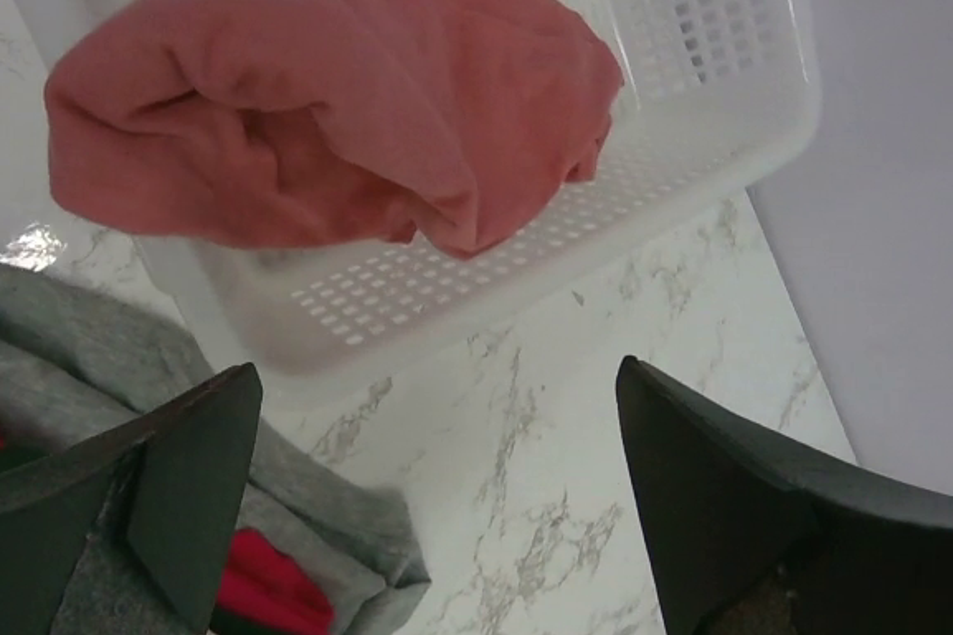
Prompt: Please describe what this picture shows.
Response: The picture shows a reddish-pink cloth in a white perforated plastic basket on a marble-patterned surface, with a grey, red and dark green fabric item beside it and two dark gripper fingers in the foreground.

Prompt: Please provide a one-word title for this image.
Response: Laundry

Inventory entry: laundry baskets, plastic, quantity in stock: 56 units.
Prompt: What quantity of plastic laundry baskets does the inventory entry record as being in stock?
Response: The entry records 56 units in stock.

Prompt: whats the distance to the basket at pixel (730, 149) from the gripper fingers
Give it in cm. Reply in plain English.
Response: Roughly 27.1 centimeters.

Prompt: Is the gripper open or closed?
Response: The gripper is open.

